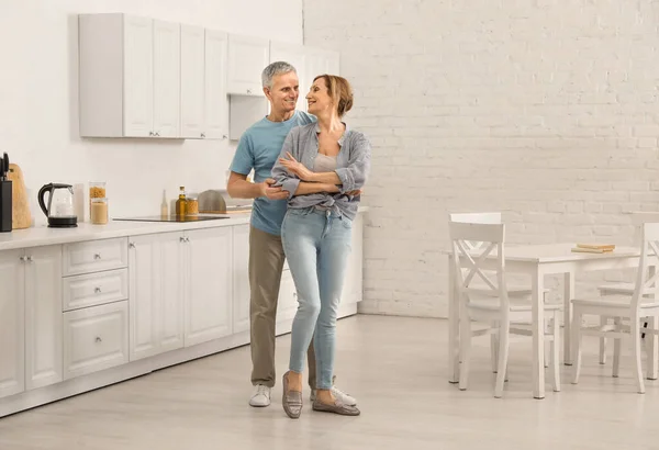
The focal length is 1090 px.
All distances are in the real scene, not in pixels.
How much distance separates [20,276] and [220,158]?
2.79m

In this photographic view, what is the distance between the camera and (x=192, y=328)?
6.35 meters

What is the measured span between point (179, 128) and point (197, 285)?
3.30 feet

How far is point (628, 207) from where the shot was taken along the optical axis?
7500 millimetres

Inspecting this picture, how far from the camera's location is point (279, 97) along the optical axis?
5035mm

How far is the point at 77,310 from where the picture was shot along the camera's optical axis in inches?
213

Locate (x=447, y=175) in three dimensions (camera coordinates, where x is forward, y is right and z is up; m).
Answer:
(8.10, 0.88, 0.37)

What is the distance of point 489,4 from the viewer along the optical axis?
25.9 feet

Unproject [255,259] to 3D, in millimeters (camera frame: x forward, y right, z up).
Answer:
(5172, -352, -164)

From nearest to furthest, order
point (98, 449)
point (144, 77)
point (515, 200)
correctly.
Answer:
point (98, 449) → point (144, 77) → point (515, 200)

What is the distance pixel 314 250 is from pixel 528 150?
3.37 m

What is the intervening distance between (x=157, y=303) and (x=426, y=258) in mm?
2789

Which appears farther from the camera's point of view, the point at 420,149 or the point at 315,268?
the point at 420,149

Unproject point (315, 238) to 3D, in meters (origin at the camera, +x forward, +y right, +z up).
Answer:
(4.83, -0.06, -0.06)

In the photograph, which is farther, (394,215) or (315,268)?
(394,215)

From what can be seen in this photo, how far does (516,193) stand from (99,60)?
126 inches

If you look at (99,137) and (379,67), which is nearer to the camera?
(99,137)

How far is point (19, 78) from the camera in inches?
230

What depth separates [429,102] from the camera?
813 cm

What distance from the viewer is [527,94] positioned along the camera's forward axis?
779cm

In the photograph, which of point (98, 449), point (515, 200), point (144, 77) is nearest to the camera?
point (98, 449)

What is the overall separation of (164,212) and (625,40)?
3330mm

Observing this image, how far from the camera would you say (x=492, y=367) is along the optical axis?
615 centimetres
